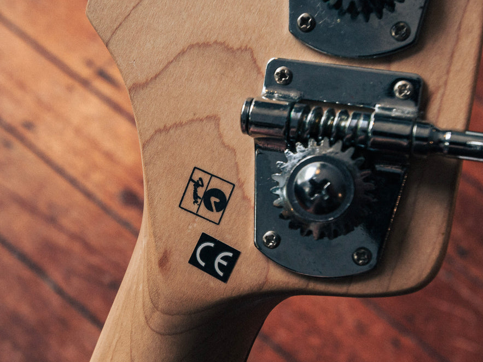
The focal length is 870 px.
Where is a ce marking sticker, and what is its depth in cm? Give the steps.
Position in the image: (214, 257)
Opposite edges: (196, 245), (233, 269)
Apparent size = √((233 - 196)² + (269 - 245)²) = 44 px
Actual size ≈ 1.3 cm
Depth = focal length × actual size / apparent size = 870 × 1.3 / 44 = 25.7 cm
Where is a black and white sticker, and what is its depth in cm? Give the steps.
Position in the image: (206, 195)
Opposite edges: (191, 173), (221, 221)
Apparent size = √((221 - 191)² + (221 - 173)²) = 57 px
Actual size ≈ 1.7 cm
Depth = focal length × actual size / apparent size = 870 × 1.7 / 57 = 25.9 cm
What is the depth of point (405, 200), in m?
0.240
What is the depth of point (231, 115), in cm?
25.3
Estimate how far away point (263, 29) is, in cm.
25.0
